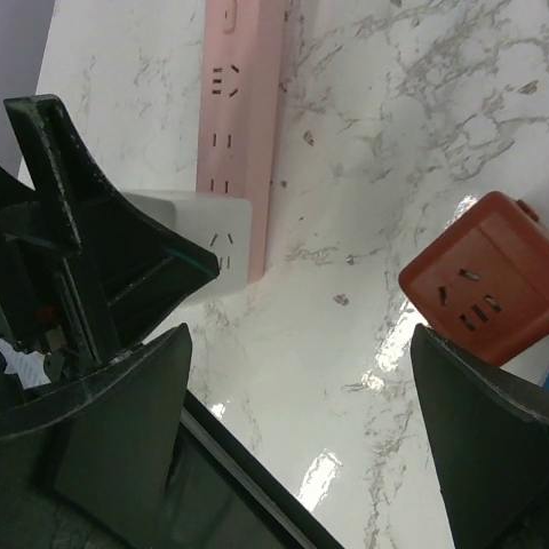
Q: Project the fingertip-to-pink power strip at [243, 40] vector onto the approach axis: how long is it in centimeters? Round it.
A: Around 19 cm to go.
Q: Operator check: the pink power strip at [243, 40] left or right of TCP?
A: Should be left.
